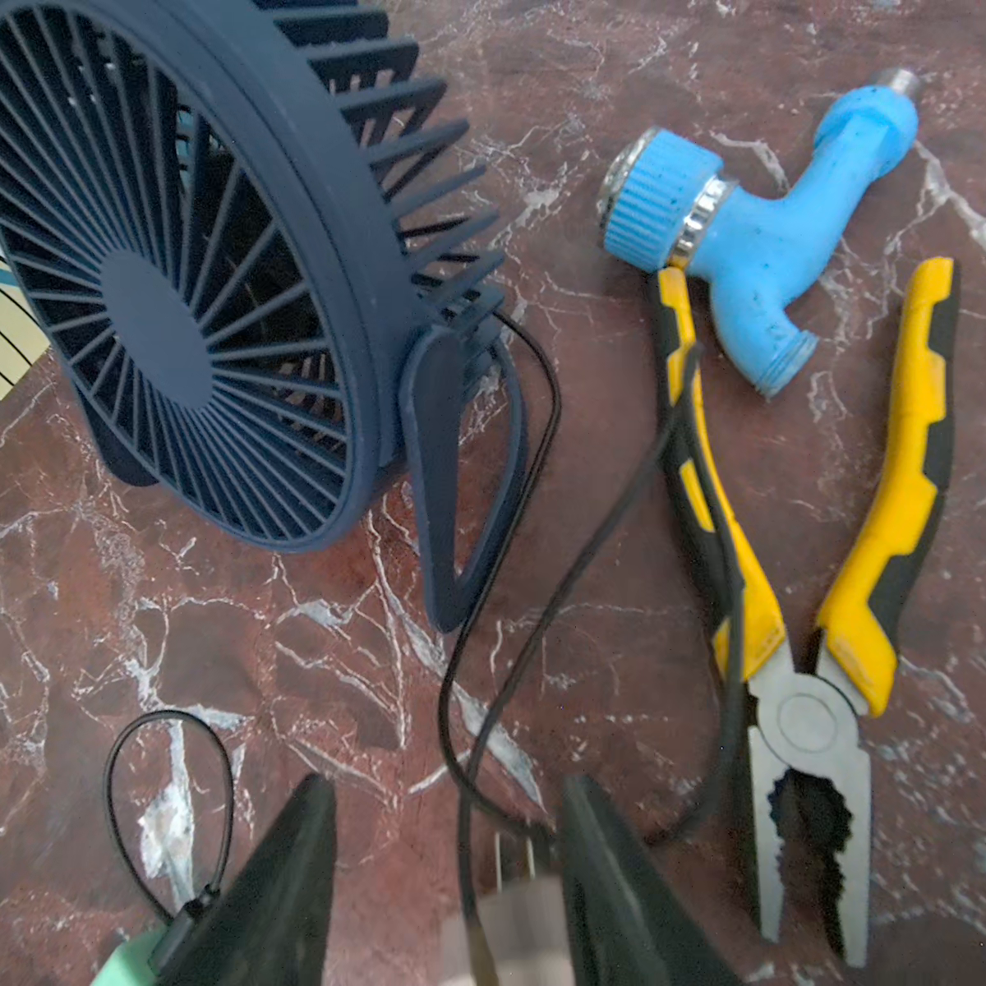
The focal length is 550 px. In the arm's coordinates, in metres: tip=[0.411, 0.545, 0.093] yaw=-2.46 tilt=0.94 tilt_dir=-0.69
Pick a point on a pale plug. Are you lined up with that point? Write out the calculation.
Pale plug: pixel (509, 923)
Going straight down, the gripper lands at: (513, 792)
Error right in the image ≈ -0.002 m
Error up in the image ≈ -0.029 m
Image right, in the arm's axes = (cos(yaw), sin(yaw)) = (cos(-2.46), sin(-2.46)) = (-0.777, -0.630)
Image up, in the arm's axes = (-sin(yaw), cos(yaw)) = (0.630, -0.777)
Move = error right × image right + error up × image up = -0.002 × (-0.777, -0.630) + (-0.029) × (0.630, -0.777) = (-0.017, 0.024) m
Goal = tip + move = (0.411, 0.545) + (-0.017, 0.024) = (0.394, 0.569) m
Length of the move = √((-0.017)² + 0.024²) = 0.029 m
Lined up (within 0.02 m)? 0.029 ≥ 0.02, so no
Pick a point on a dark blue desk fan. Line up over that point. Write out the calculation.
Dark blue desk fan: pixel (181, 324)
Going straight down, the gripper lands at: (513, 792)
Error right in the image ≈ -0.057 m
Error up in the image ≈ 0.090 m
Image right, in the arm's axes = (cos(yaw), sin(yaw)) = (cos(-2.46), sin(-2.46)) = (-0.777, -0.630)
Image up, in the arm's axes = (-sin(yaw), cos(yaw)) = (0.630, -0.777)
Move = error right × image right + error up × image up = -0.057 × (-0.777, -0.630) + 0.090 × (0.630, -0.777) = (0.101, -0.034) m
Goal = tip + move = (0.411, 0.545) + (0.101, -0.034) = (0.512, 0.511) m
Length of the move = √(0.101² + (-0.034)²) = 0.107 m
Lined up to begin with (within 0.02 m)? 0.107 ≥ 0.02, so no
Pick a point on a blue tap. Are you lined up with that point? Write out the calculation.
Blue tap: pixel (751, 223)
Going straight down, the gripper lands at: (513, 792)
Error right in the image ≈ 0.086 m
Error up in the image ≈ 0.147 m
Image right, in the arm's axes = (cos(yaw), sin(yaw)) = (cos(-2.46), sin(-2.46)) = (-0.777, -0.630)
Image up, in the arm's axes = (-sin(yaw), cos(yaw)) = (0.630, -0.777)
Move = error right × image right + error up × image up = 0.086 × (-0.777, -0.630) + 0.147 × (0.630, -0.777) = (0.026, -0.168) m
Goal = tip + move = (0.411, 0.545) + (0.026, -0.168) = (0.437, 0.377) m
Length of the move = √(0.026² + (-0.168)²) = 0.170 m
Lined up (within 0.02 m)? 0.170 ≥ 0.02, so no
